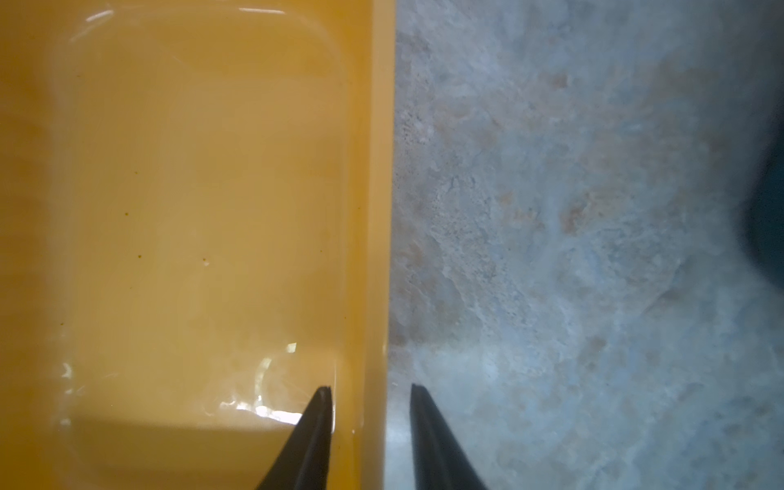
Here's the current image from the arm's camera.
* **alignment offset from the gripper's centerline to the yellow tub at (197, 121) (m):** left: 0.080, up: 0.078
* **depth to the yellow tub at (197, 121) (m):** 0.129
